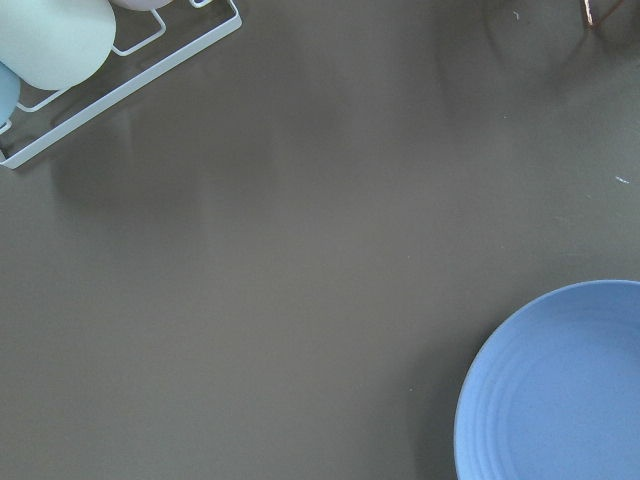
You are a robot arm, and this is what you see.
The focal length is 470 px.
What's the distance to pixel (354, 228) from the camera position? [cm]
36.4 cm.
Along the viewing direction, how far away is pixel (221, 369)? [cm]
35.4 cm.
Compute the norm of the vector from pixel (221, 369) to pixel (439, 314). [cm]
17.1 cm.
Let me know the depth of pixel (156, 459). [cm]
34.8 cm.
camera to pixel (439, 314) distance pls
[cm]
35.4 cm.
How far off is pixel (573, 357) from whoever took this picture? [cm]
34.4 cm.
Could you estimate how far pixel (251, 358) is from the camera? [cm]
35.5 cm.
